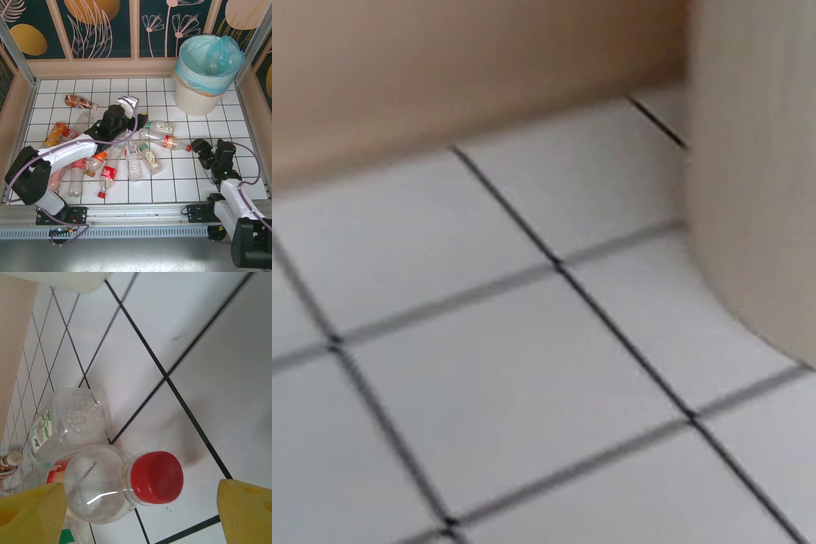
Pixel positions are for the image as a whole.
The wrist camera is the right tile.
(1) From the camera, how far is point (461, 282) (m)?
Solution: approximately 0.448 metres
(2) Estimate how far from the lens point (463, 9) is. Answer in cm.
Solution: approximately 53.2 centimetres
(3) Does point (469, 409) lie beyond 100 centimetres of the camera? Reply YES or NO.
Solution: NO
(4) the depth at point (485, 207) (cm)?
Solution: approximately 48.7 centimetres
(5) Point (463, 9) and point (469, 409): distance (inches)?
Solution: approximately 8.8 inches
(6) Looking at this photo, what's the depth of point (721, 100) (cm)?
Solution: approximately 38.7 centimetres
